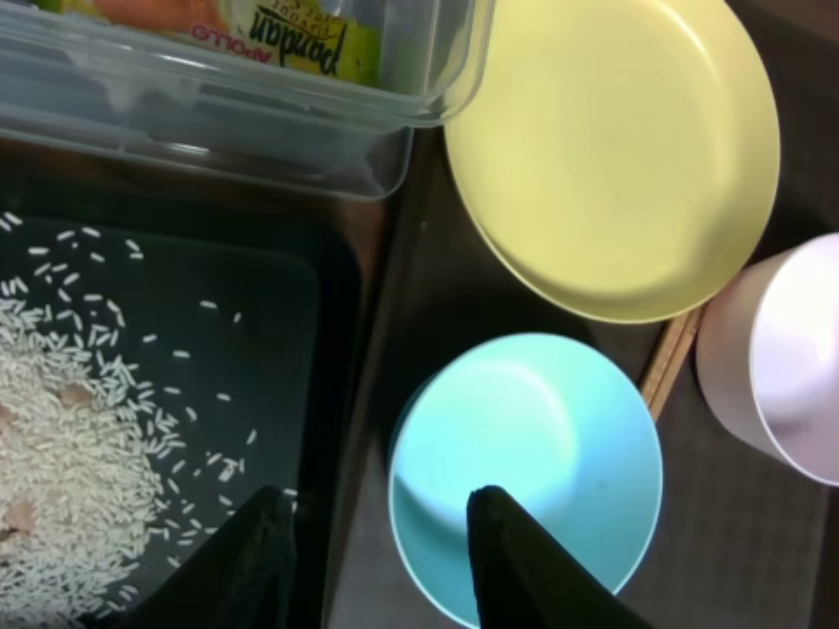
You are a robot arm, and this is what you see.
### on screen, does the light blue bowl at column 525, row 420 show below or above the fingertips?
Above.

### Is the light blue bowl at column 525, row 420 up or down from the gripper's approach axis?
Down.

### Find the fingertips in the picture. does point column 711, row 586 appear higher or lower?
Lower.

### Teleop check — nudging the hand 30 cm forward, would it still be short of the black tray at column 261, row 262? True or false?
False.

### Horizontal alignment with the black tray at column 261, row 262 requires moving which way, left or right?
Left.

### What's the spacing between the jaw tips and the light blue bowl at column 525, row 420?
Approximately 7.6 in.

